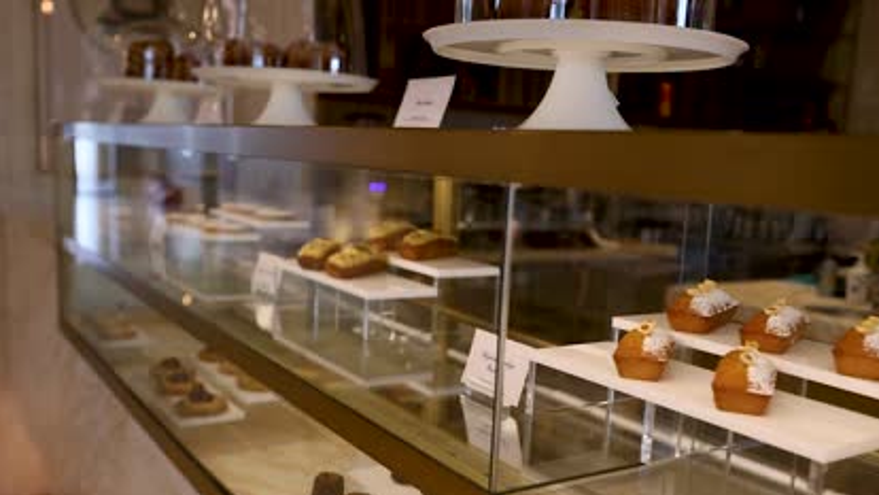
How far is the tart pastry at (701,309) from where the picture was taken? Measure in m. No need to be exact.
roughly 1.51 metres
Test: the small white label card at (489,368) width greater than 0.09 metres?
no
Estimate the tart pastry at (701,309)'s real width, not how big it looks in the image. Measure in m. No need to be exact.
roughly 0.05 metres
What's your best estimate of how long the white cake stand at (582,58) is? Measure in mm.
roughly 304 millimetres
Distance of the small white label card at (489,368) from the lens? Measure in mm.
roughly 1413 millimetres
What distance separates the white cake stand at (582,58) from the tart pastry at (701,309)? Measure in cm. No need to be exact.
roughly 32 centimetres
